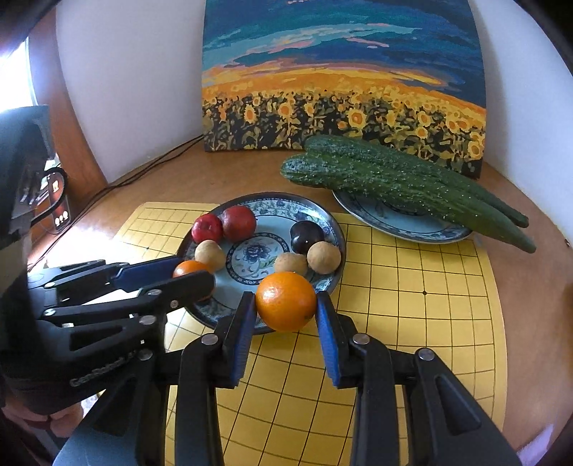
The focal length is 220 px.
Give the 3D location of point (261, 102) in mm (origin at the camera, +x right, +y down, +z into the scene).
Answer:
(-42, -223, 305)

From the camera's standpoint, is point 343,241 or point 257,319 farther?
point 343,241

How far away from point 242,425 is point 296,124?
14.42 inches

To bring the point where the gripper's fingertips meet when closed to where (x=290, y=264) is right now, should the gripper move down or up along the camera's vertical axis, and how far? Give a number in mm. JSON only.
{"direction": "up", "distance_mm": 19}

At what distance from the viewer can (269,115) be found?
0.31 metres

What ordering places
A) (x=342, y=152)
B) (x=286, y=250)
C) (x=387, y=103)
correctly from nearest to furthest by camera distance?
(x=286, y=250) < (x=342, y=152) < (x=387, y=103)

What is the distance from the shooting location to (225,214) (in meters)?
0.19

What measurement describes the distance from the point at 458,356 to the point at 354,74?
354 mm

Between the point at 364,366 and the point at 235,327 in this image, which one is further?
the point at 235,327

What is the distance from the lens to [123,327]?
2.51 inches

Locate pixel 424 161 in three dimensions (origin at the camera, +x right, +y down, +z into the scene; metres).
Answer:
(0.137, -0.078, 0.177)

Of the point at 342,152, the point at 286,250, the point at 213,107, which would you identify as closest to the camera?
the point at 286,250

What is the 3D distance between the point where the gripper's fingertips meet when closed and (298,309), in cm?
2.3

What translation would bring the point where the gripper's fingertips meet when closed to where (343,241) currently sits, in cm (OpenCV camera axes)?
(4.4, -3.6, 4.3)

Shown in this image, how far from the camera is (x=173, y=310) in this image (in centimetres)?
10.9

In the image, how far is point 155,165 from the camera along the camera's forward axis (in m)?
0.40

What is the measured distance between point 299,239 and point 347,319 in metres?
0.09

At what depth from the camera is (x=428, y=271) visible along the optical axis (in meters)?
0.16

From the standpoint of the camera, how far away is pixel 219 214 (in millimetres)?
221

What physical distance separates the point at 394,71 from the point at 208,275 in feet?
1.14

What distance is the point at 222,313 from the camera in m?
0.15

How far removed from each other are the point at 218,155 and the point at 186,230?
19.8 cm

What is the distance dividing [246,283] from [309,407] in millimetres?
106

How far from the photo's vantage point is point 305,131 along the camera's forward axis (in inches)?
12.18

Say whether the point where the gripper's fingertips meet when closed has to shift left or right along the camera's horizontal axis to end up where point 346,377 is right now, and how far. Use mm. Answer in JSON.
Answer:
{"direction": "right", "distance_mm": 19}

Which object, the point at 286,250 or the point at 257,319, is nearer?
the point at 257,319

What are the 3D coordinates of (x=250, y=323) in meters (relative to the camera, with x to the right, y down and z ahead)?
(-0.018, 0.040, 0.100)
